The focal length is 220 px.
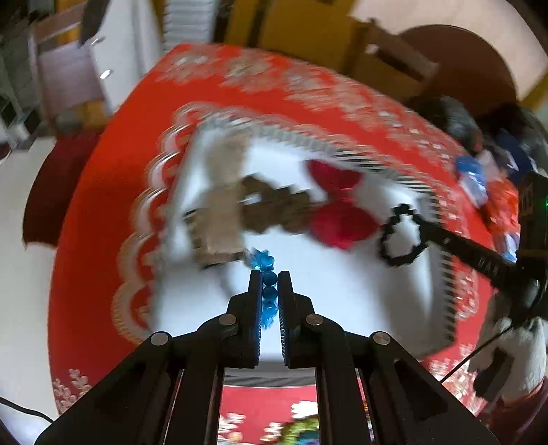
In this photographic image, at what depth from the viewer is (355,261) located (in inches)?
8.40

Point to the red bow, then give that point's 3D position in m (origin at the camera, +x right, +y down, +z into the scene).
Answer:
[339,214], at (0.063, -0.008, 0.205)

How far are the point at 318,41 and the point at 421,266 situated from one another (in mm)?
828

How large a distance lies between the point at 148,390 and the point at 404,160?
0.43 meters

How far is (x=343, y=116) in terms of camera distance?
0.32 metres

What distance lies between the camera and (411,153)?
35.9cm

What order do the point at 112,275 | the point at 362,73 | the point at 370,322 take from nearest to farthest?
the point at 112,275
the point at 370,322
the point at 362,73

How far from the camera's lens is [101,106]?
1.918 feet

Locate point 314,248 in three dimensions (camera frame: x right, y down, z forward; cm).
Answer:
(3.8, 2.4, 20.5)

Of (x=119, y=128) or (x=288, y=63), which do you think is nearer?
(x=119, y=128)

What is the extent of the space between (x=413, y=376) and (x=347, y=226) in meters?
0.17

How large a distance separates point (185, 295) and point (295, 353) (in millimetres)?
121

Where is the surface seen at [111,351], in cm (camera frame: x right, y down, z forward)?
(-13.1, 10.4, 11.8)

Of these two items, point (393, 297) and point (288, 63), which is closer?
point (393, 297)

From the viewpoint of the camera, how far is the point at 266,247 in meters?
0.19

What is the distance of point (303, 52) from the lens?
66.0cm

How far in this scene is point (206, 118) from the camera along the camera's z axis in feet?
0.62

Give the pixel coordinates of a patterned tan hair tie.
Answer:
[221,200]

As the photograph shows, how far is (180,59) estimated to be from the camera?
11.20 inches

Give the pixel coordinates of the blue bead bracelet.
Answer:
(266, 274)
